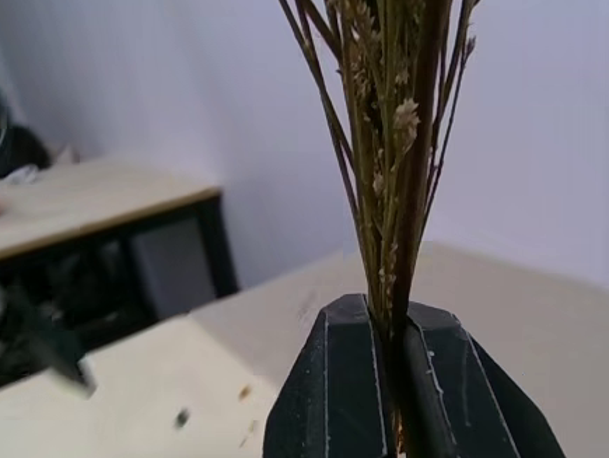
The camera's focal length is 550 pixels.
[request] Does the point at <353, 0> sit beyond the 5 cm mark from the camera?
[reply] yes
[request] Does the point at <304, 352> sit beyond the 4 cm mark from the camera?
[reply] yes
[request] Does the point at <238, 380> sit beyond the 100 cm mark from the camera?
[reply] no
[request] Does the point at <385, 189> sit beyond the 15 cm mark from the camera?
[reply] no
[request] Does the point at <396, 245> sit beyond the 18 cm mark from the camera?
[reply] no
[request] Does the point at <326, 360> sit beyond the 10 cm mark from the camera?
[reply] no
